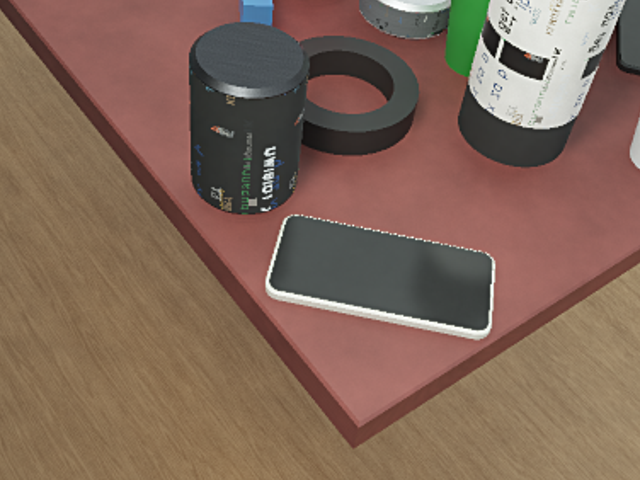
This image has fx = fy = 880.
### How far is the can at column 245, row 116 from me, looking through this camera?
approximately 0.532 m

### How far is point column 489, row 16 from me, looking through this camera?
approximately 0.611 m

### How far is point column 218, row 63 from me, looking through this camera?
approximately 0.533 m

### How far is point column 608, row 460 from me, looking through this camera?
approximately 1.568 m

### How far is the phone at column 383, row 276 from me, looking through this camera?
approximately 0.568 m

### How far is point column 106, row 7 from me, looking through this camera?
approximately 0.741 m

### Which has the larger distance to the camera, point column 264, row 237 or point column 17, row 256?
point column 17, row 256

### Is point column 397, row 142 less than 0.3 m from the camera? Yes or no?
no

